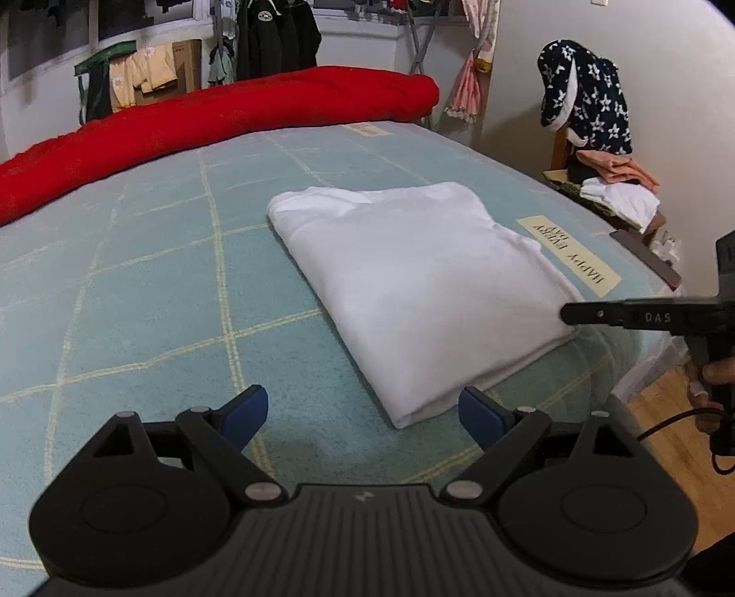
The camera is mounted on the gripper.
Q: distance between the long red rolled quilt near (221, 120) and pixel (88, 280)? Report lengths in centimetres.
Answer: 52 cm
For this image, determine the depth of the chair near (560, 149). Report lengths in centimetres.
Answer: 98 cm
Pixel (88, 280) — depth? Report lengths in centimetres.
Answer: 27 cm
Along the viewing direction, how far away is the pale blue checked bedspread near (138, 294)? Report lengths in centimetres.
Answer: 26 cm
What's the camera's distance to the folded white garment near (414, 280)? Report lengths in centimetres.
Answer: 27 cm
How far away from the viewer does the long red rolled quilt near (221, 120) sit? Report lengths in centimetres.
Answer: 63 cm
